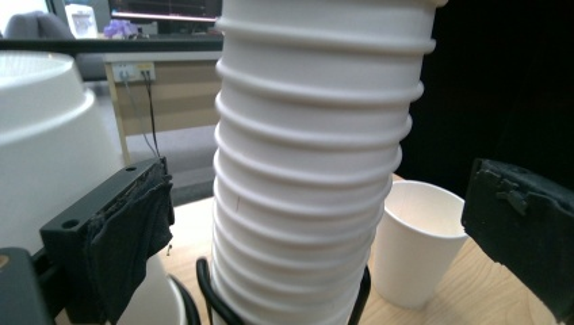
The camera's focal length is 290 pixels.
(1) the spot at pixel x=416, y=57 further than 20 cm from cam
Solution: no
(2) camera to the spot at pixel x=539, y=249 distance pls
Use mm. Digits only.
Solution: 69
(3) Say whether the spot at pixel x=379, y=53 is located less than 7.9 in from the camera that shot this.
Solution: yes
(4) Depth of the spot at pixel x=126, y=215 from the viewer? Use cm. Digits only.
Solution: 6.8
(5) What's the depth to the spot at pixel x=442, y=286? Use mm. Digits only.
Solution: 330
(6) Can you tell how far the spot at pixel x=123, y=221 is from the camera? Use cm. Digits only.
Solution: 6.7
